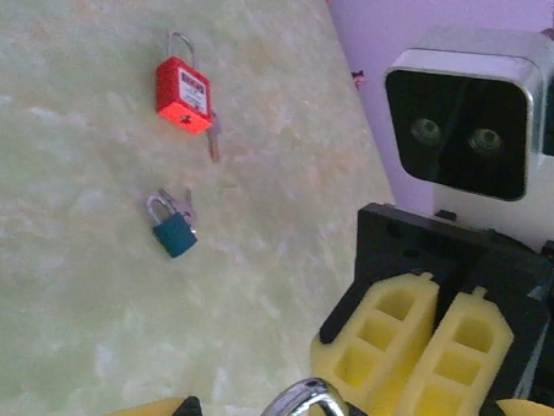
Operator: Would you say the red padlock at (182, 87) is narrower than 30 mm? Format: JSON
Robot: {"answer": false}
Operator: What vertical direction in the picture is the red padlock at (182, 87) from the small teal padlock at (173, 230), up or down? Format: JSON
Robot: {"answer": "up"}
